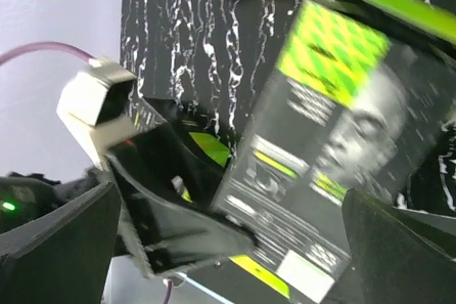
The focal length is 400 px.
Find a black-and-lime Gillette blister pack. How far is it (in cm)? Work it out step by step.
Position in the image: (363, 89)
Opposite edges: (270, 77), (407, 177)
Size in the image = √((407 − 270)² + (177 − 77)²) = 170 px
Actual size ≈ 9.9 cm
Depth = focal length × actual size / size in the image = 400 × 9.9 / 170 = 23.3 cm
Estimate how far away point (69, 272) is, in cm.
10.7
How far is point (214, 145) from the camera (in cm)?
52.9
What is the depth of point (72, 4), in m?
0.809
